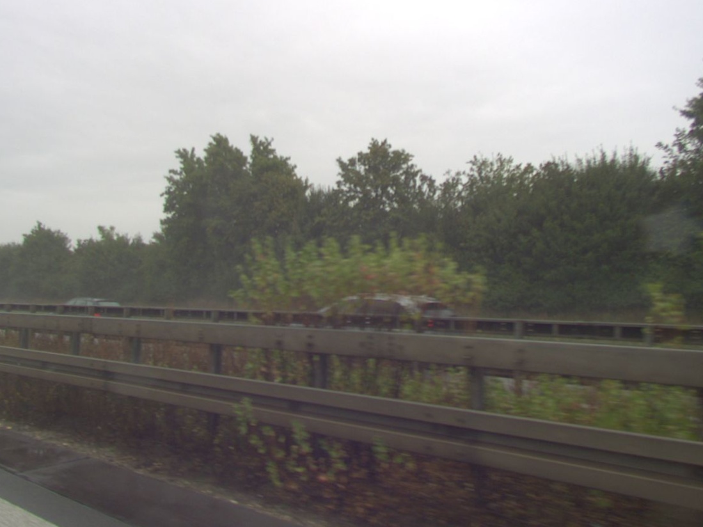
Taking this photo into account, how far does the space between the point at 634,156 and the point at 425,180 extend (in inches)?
473

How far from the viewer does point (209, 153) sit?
4322 centimetres

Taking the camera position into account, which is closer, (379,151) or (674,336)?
(674,336)

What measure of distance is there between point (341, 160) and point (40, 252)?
127ft

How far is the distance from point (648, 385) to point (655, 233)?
2656cm

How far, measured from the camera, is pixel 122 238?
52873mm

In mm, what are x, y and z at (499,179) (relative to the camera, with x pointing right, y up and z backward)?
(7907, 4391, -34902)

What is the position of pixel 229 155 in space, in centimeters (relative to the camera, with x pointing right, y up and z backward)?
(-849, 726, -4378)

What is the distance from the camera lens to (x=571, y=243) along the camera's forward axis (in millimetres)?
27934

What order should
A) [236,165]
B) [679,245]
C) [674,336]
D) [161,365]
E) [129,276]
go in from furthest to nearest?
1. [129,276]
2. [236,165]
3. [679,245]
4. [161,365]
5. [674,336]

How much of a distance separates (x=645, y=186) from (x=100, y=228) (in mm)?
47752

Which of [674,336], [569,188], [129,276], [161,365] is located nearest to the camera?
[674,336]

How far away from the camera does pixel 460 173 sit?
3372 cm

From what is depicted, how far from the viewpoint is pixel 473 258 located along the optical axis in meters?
31.7

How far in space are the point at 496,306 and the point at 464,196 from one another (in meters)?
6.42

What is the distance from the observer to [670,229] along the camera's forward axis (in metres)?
27.7

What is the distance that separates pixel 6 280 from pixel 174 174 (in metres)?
28.5

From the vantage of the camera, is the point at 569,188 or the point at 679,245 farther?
the point at 569,188

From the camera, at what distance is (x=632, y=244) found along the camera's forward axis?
27433 millimetres

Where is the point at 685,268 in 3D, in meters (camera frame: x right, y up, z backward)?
(13.44, -0.21, -26.71)

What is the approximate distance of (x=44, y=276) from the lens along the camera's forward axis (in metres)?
59.2

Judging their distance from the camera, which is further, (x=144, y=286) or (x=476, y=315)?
(x=144, y=286)

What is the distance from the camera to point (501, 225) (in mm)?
31224
